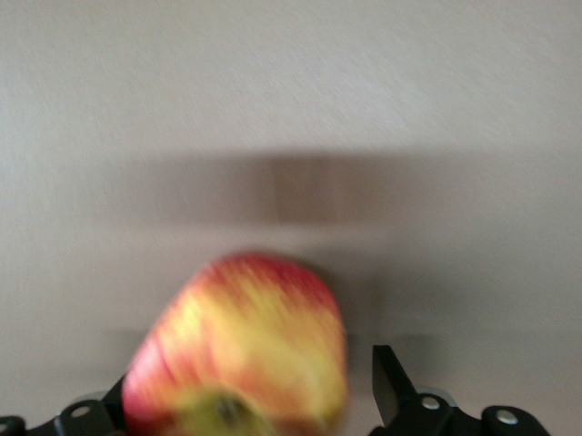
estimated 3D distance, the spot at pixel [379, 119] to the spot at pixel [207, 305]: 9.2 centimeters.
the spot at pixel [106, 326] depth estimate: 15.9 centimeters.
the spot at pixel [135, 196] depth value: 14.6 centimeters.
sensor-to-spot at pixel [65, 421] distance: 9.9 centimeters.
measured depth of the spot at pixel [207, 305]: 11.8 centimeters.
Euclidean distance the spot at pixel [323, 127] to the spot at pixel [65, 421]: 12.5 centimeters.
